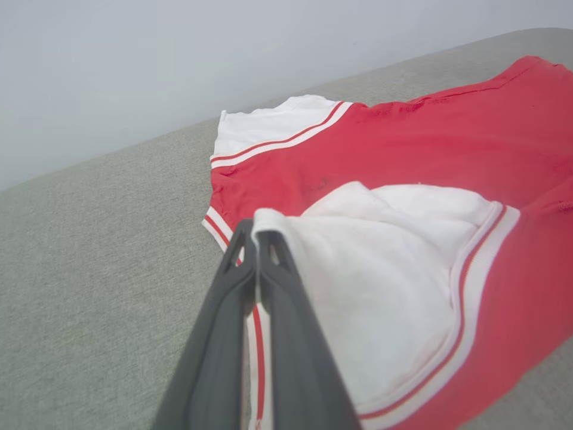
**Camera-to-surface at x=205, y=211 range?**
0.252 metres.

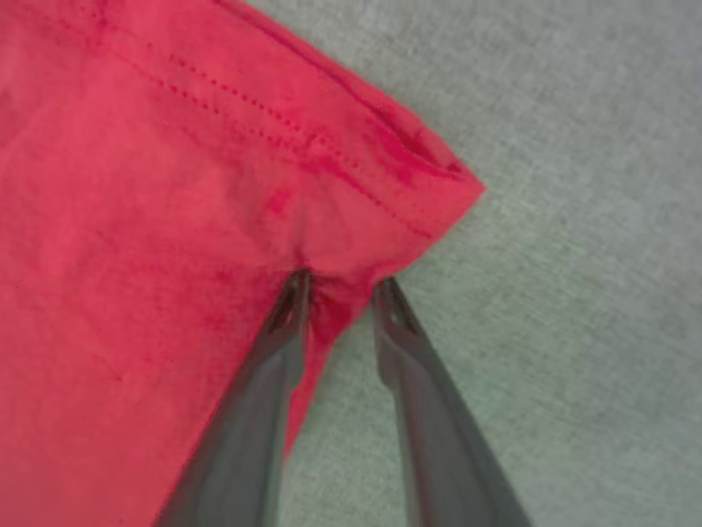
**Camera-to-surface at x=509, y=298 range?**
0.089 metres.

